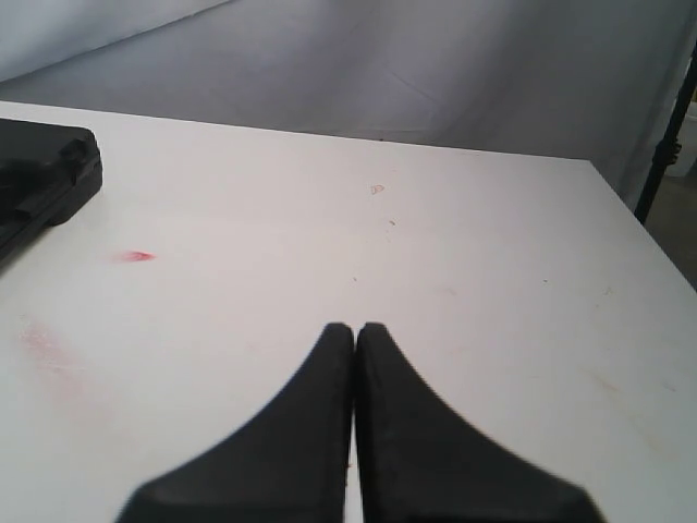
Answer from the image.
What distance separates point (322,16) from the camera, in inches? 35.1 in
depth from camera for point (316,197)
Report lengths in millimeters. 546 mm
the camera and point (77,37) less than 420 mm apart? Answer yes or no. no
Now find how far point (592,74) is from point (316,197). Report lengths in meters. 0.652 m
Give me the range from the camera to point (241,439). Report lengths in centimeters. 6.9 cm
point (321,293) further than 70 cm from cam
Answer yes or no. no
